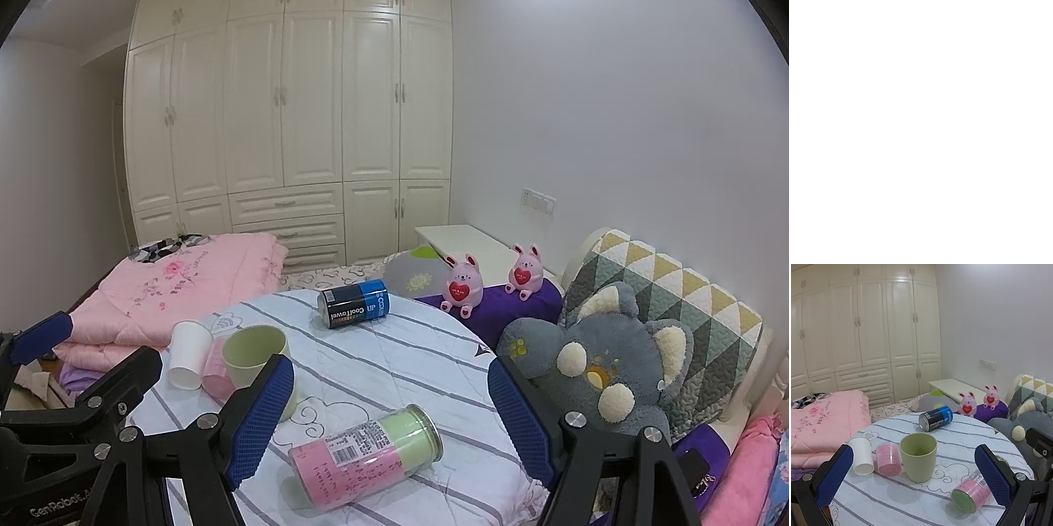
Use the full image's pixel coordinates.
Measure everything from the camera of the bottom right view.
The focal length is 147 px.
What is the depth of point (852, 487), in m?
0.287
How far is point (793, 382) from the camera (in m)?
1.515
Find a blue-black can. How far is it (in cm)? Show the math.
Location: (936, 418)
Endpoints: (919, 424), (952, 413)
Span in the image = √((952 - 919)² + (424 - 413)²) = 35 px
Real span ≈ 12.6 cm
Distance from the camera = focal length · real span / span in the image = 147 · 12.6 / 35 = 52.9 cm
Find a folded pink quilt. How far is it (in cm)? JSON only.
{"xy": [813, 427], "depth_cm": 80.3}
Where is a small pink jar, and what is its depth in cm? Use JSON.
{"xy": [888, 458], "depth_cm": 31.6}
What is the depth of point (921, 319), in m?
1.876
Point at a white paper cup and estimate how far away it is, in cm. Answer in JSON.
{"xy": [862, 456], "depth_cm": 31.9}
